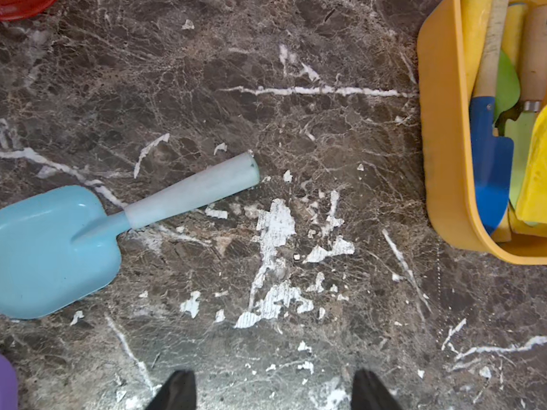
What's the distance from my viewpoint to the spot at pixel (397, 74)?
Roughly 31.9 cm.
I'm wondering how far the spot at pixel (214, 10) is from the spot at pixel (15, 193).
Roughly 20.6 cm.
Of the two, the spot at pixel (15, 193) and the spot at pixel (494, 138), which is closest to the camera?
The spot at pixel (15, 193).
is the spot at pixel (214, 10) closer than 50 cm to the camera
Yes.
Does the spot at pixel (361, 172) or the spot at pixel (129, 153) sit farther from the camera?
The spot at pixel (361, 172).
